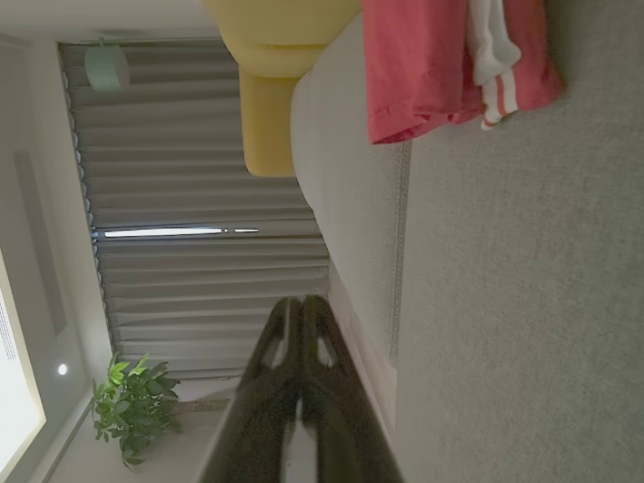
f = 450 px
Prompt: farther from camera: the surface at [357, 66] than the garment at [423, 21]? Reply YES or NO.
Response: YES

Prompt: Estimate the distance between the camera and the surface at [51, 143]. No need to be exact.
Response: About 3.4 meters.

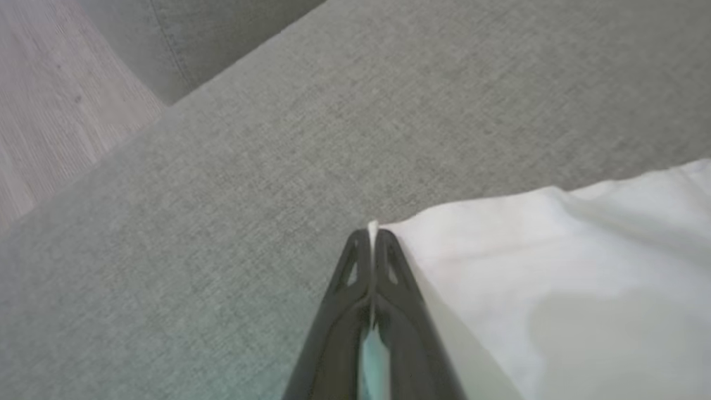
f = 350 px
Prompt: Estimate the distance between the camera and the surface at [670, 104]. No need to be exact.
Response: About 0.1 meters.

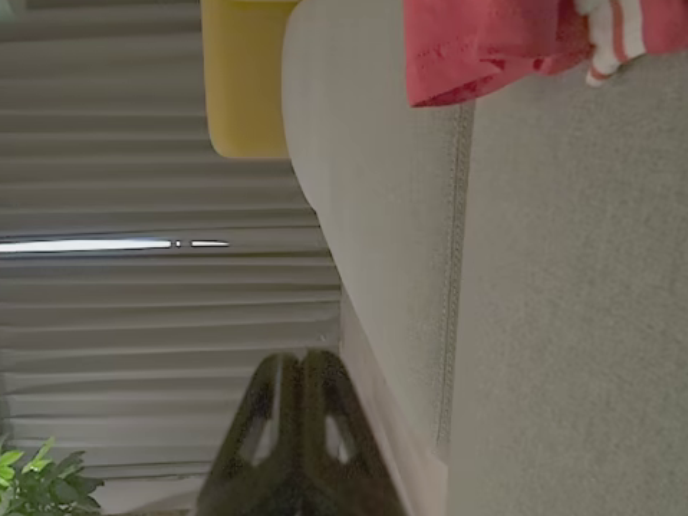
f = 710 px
Prompt: Estimate the distance between the camera and the surface at [170, 223]. No need to be exact.
Response: About 3.8 meters.

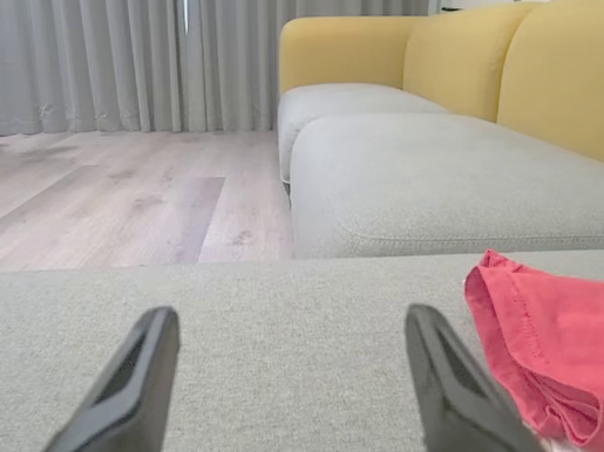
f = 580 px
Prompt: Estimate the distance between the camera and the surface at [7, 165]. No need to be exact.
Response: About 2.7 meters.

